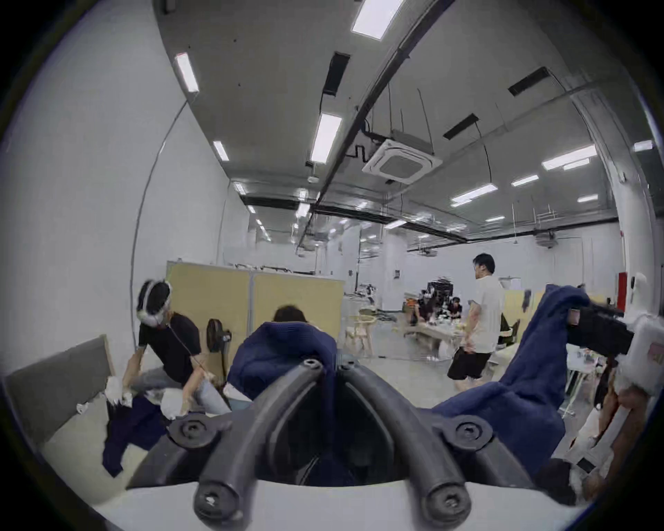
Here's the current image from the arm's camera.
- Say how far point column 483, row 305 is from point column 350, row 232. (Unit: m) No need to be exact.
- 7.0 m
- Which has the larger depth value, point column 208, row 159 or point column 426, row 309?
- point column 426, row 309
- whether point column 350, row 232 is farther from the viewer than point column 255, row 324
- yes
- I wonder if point column 483, row 305 is further away from the camera than point column 416, row 205.
- no
